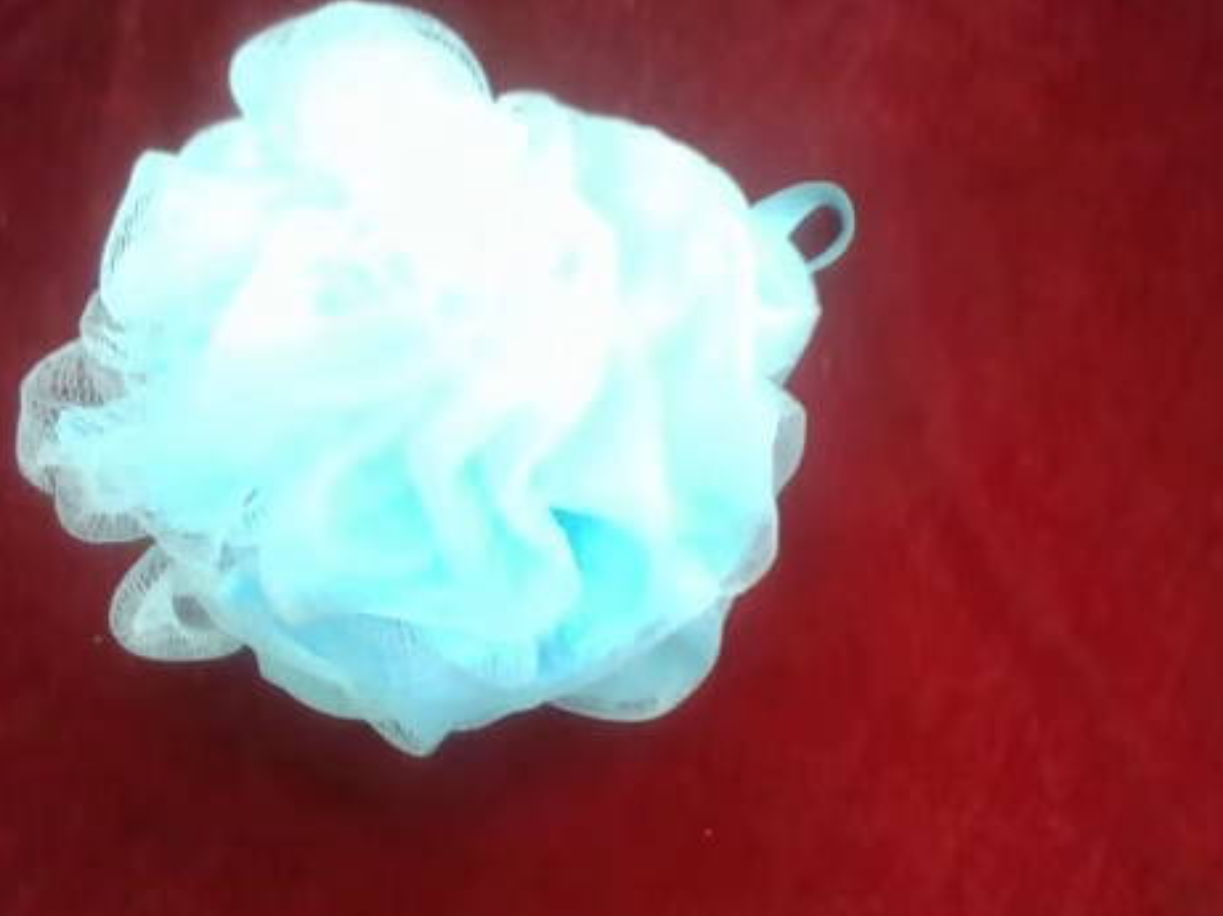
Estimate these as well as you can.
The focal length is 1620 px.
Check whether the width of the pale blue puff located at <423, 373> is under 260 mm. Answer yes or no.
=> yes
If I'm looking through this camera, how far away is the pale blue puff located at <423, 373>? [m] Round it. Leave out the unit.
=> 0.27
